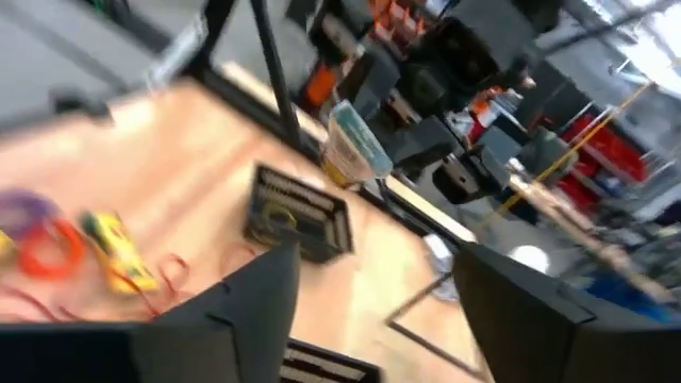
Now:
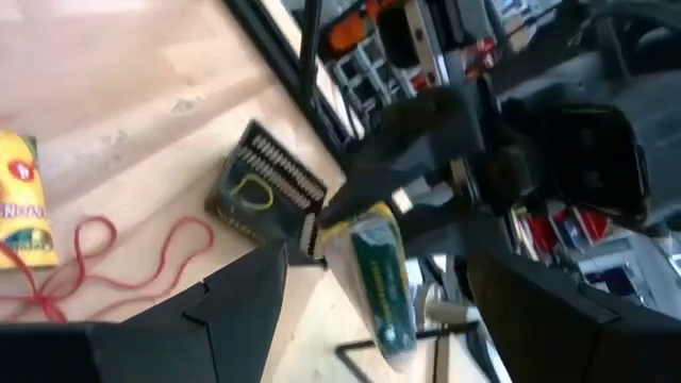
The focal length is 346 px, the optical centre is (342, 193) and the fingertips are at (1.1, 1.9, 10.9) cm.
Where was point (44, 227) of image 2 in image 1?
[142, 265]
